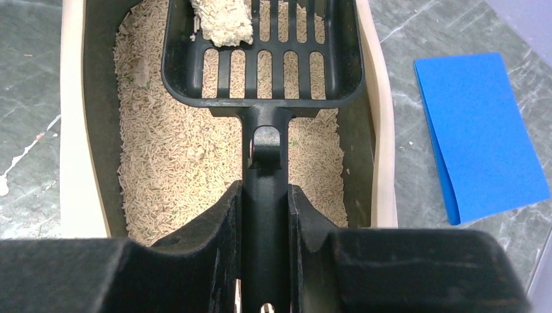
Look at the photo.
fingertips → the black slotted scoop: 4 centimeters.
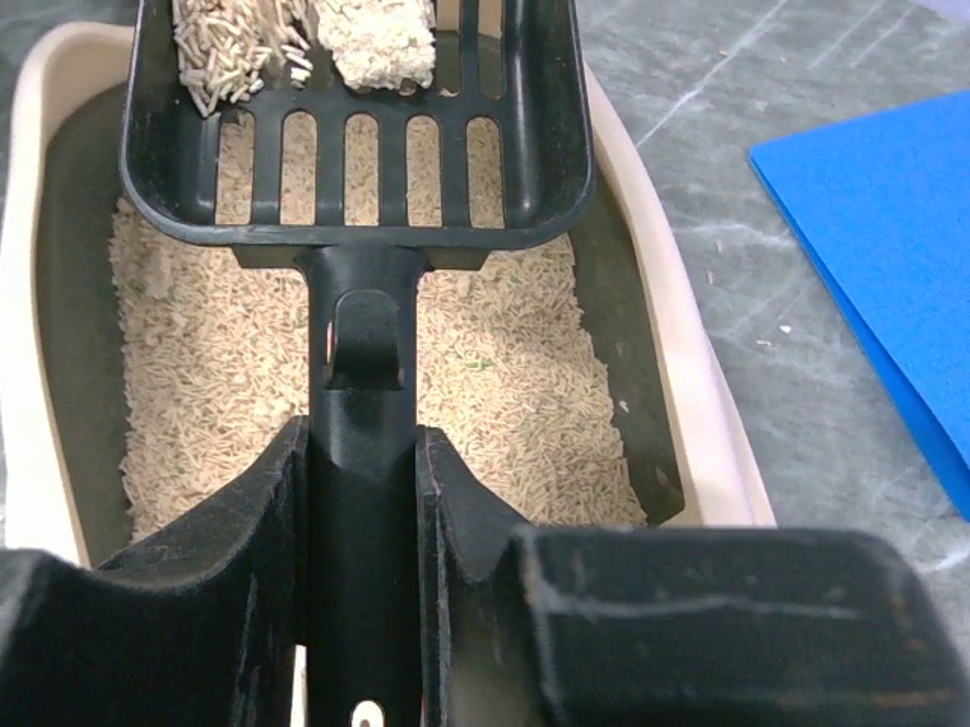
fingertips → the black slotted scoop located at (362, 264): 4 centimeters.
